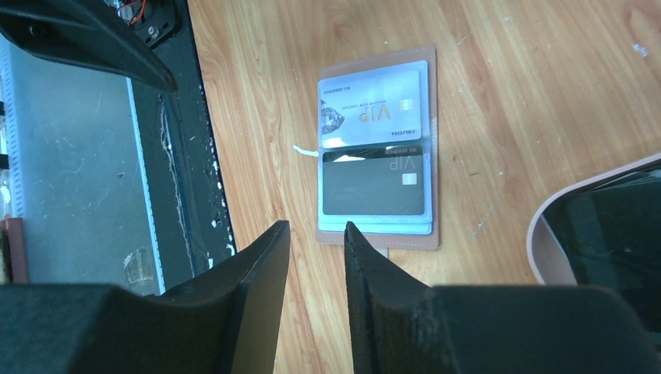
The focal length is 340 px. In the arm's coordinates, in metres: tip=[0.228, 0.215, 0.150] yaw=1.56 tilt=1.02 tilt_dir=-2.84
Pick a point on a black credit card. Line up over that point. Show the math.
Black credit card: pixel (372, 186)
Going straight down, the gripper lands at: (392, 222)
Offset right in the image ≈ -0.015 m
Offset up in the image ≈ 0.028 m
Image right, in the arm's axes = (cos(yaw), sin(yaw)) = (cos(1.56), sin(1.56)) = (0.011, 1.000)
Image up, in the arm's axes = (-sin(yaw), cos(yaw)) = (-1.000, 0.011)
Move = offset right × image right + offset up × image up = -0.015 × (0.011, 1.000) + 0.028 × (-1.000, 0.011) = (-0.028, -0.015) m
Target = tip + move = (0.228, 0.215) + (-0.028, -0.015) = (0.200, 0.200) m
Length of the move = √((-0.028)² + (-0.015)²) = 0.032 m
Lined up before the move (within 0.02 m)? 0.032 ≥ 0.02, so no
